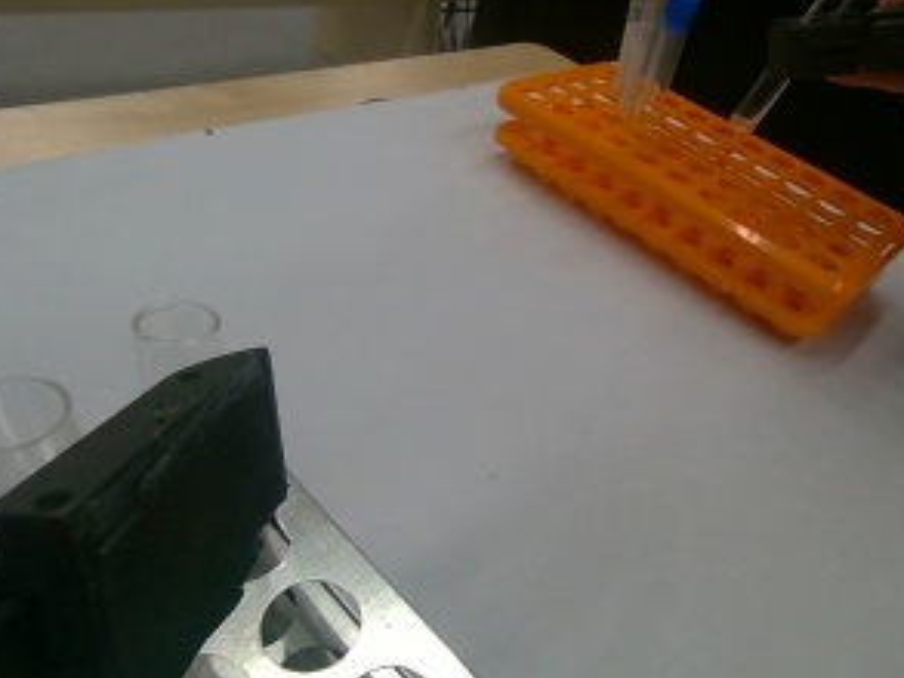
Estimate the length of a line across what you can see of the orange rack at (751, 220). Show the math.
Actual size ≈ 24.1 cm
Edges: (501, 87), (866, 288)
Apparent size = √((866 − 501)² + (288 − 87)²) = 417 px
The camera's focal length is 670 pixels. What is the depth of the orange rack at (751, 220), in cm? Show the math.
Depth = focal length × actual size ÷ apparent size = 670 × 24.1 ÷ 417 = 38.7 cm
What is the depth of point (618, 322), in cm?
34.4
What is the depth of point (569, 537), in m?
0.244
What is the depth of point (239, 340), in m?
0.279
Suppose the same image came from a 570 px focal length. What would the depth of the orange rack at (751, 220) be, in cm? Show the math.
Depth = focal length × actual size ÷ apparent size = 570 × 24.1 ÷ 417 = 32.9 cm
